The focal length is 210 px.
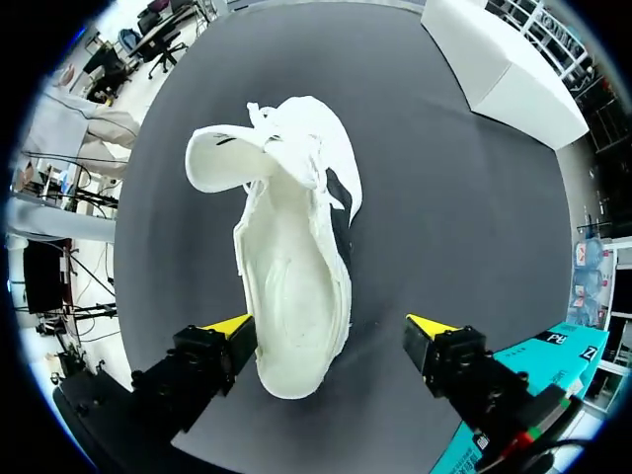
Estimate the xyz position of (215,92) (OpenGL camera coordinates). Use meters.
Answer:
(-0.206, 0.270, -0.255)

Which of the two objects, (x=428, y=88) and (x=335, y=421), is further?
(x=428, y=88)

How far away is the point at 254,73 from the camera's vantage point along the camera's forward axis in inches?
10.06

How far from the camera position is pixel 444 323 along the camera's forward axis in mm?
219

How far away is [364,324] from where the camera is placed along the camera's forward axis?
222 millimetres

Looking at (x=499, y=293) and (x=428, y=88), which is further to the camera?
(x=428, y=88)

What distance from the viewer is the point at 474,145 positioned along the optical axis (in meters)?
0.235

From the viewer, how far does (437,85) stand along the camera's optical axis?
0.244 metres

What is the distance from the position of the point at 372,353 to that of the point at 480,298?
0.162 meters

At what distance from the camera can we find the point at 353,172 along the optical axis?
227 millimetres

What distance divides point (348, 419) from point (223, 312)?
0.742 feet

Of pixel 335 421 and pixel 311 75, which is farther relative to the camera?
pixel 311 75

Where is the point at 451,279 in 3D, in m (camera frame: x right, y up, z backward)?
(0.149, -0.046, -0.223)

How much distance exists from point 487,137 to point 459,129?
0.060m

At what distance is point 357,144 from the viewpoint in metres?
0.238

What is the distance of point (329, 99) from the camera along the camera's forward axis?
0.245 meters

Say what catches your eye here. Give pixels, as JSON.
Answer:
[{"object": "white box", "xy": [513, 70]}, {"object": "shoe", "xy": [296, 268]}]

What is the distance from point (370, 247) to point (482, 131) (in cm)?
27.7
